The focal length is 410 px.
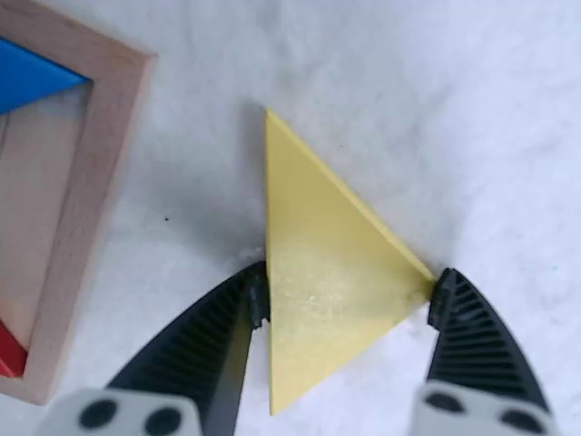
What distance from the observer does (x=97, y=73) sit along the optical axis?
0.327 ft

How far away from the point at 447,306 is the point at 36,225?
115 millimetres

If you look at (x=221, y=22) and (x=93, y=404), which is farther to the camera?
(x=221, y=22)

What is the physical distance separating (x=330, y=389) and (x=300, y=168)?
8.8cm

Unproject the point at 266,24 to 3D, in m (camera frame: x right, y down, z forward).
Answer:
(-0.005, -0.047, 0.104)

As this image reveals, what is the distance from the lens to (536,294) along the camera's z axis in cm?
13.5

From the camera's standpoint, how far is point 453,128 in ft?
0.375

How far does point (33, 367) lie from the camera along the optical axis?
5.44 inches

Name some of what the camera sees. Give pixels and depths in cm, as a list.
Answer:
- yellow triangle (312, 218): 11.6 cm

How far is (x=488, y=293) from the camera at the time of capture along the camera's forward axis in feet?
0.442

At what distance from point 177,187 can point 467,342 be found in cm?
8.5

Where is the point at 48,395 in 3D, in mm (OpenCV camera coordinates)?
(-83, 64, 144)

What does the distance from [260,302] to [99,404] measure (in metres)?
0.052

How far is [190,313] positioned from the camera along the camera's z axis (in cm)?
10.1

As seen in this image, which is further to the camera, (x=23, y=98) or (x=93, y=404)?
(x=23, y=98)

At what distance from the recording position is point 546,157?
11.8 centimetres

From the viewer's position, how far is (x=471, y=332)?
0.095 metres

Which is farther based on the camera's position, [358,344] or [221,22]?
[358,344]
